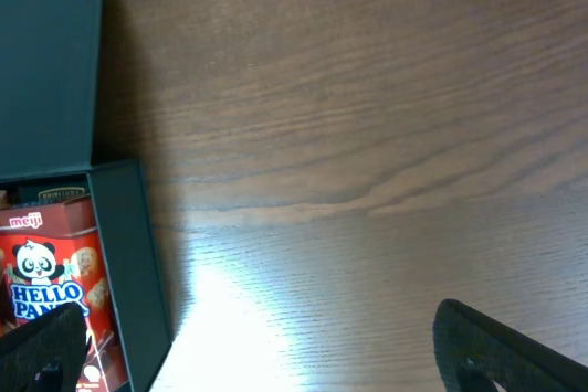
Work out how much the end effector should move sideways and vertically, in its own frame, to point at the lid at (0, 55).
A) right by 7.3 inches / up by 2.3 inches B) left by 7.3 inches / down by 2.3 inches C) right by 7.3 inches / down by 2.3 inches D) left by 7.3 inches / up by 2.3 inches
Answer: D) left by 7.3 inches / up by 2.3 inches
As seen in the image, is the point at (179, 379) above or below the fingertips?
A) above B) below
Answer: B) below
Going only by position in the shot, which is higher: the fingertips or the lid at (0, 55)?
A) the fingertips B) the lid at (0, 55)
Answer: B) the lid at (0, 55)
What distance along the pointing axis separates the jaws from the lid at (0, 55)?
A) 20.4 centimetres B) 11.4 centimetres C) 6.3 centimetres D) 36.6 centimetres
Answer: A) 20.4 centimetres
